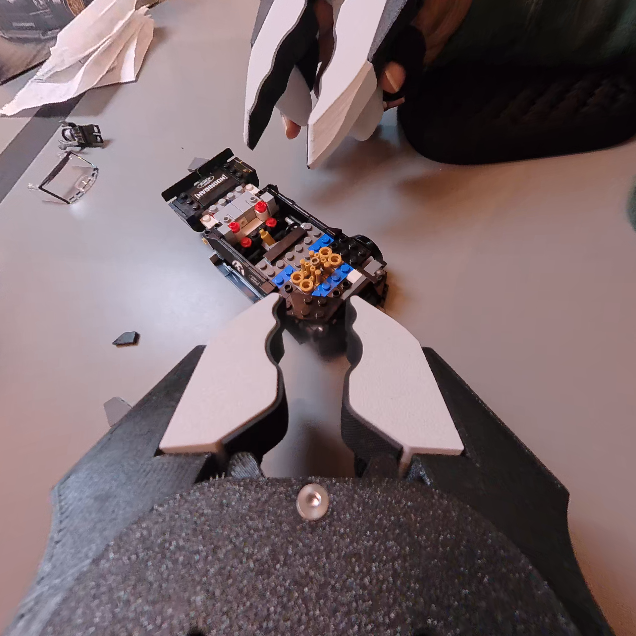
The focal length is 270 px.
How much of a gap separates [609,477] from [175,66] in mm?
541

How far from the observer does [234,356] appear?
0.287 feet

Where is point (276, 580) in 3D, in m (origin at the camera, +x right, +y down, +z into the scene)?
(-0.006, 0.039, 0.040)

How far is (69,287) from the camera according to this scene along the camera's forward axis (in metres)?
0.205

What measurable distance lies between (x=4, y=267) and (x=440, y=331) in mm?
340

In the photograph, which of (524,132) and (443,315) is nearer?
(443,315)

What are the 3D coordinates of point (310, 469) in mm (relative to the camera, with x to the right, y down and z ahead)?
(-4, 80, 141)

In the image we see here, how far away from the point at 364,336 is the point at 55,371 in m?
0.209

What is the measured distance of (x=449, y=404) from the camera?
0.073m

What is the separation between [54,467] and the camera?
15.3 cm

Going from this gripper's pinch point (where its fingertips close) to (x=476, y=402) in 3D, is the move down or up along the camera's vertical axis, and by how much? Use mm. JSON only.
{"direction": "down", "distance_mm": 33}

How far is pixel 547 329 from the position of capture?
0.160 m

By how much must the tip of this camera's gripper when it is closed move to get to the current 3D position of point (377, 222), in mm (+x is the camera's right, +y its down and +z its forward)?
(47, -64, 61)

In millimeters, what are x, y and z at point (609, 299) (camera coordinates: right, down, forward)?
(179, -11, 164)

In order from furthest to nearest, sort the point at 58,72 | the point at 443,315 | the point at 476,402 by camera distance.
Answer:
the point at 58,72 > the point at 443,315 > the point at 476,402

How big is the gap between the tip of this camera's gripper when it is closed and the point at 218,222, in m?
0.097

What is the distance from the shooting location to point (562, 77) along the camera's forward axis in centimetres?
22.0

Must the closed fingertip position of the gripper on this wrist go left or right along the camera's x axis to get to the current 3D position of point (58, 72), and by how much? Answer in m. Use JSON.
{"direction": "left", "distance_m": 0.300}

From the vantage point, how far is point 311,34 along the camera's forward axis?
0.166 meters

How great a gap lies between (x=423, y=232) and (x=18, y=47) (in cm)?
56.0

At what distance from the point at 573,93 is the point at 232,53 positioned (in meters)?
0.364

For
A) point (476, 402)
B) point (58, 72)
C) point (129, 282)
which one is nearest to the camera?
point (476, 402)

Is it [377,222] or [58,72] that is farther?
[58,72]

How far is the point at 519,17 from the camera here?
0.191m

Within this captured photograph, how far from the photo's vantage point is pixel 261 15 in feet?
0.549

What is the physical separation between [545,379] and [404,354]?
0.116m

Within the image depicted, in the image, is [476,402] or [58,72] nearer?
[476,402]
